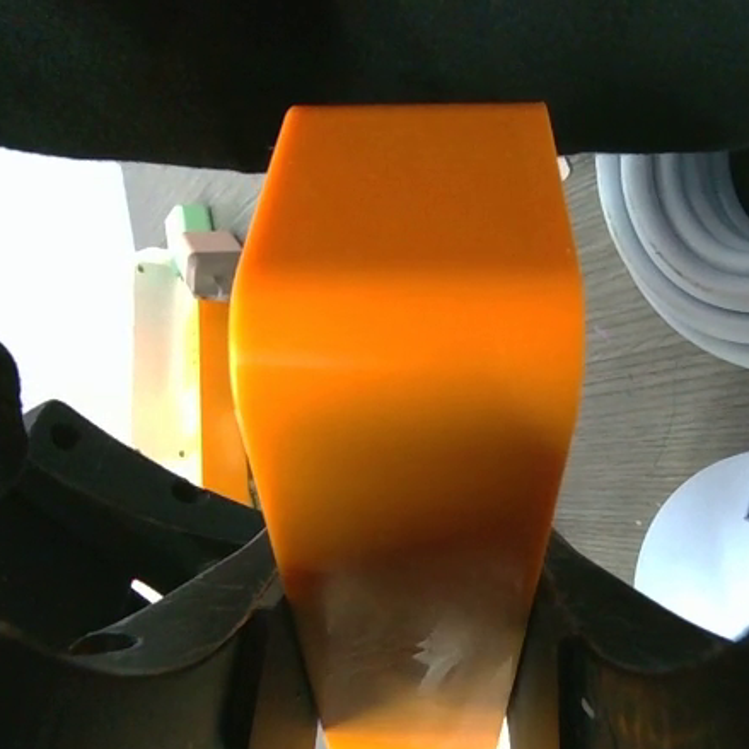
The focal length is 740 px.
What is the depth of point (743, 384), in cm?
20.2
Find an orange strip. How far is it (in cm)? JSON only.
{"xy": [406, 302], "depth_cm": 6.3}
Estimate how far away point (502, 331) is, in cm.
6.3
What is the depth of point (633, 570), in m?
0.247
